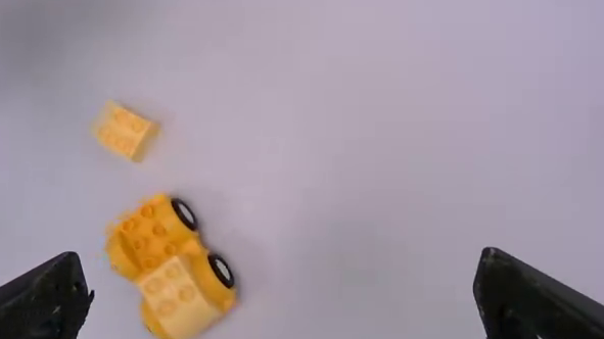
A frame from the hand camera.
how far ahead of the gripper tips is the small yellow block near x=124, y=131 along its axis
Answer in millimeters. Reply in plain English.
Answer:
Counting only the direction the gripper points, the small yellow block near x=124, y=131 is ahead of the jaw tips by 201 millimeters.
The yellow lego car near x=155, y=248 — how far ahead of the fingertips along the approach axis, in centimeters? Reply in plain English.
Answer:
The axial distance from the jaws to the yellow lego car near x=155, y=248 is 14.4 centimeters.
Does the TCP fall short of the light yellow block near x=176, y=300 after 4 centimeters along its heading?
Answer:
yes
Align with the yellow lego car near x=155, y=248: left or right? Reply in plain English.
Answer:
To line up with the yellow lego car near x=155, y=248, the gripper must shift left.
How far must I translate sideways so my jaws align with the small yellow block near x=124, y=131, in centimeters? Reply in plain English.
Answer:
The left-right offset of the small yellow block near x=124, y=131 with respect to the end effector is 11.9 centimeters left.
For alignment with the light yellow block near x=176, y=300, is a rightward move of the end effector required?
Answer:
no
